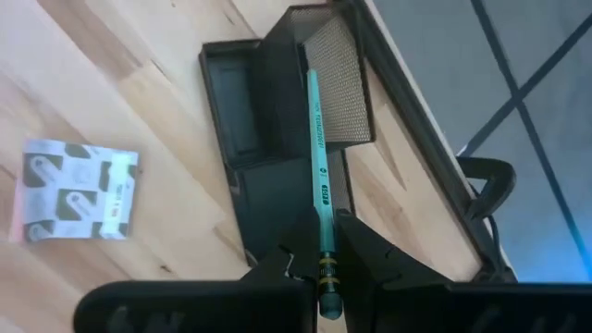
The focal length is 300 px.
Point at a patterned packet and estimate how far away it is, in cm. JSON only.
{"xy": [77, 181], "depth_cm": 23.4}
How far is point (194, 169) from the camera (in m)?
0.277
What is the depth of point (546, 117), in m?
1.858
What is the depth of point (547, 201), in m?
1.922
